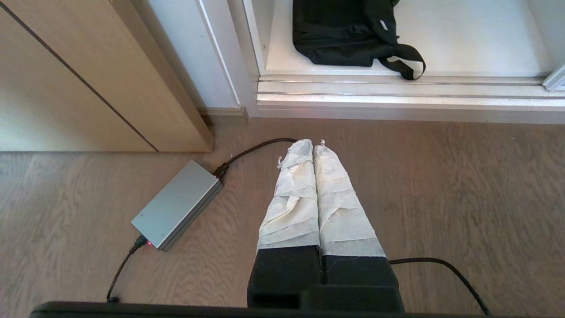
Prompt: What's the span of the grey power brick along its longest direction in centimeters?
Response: 21.8

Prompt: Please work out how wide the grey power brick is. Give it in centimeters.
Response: 11.4

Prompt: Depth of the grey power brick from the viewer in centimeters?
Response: 71.1

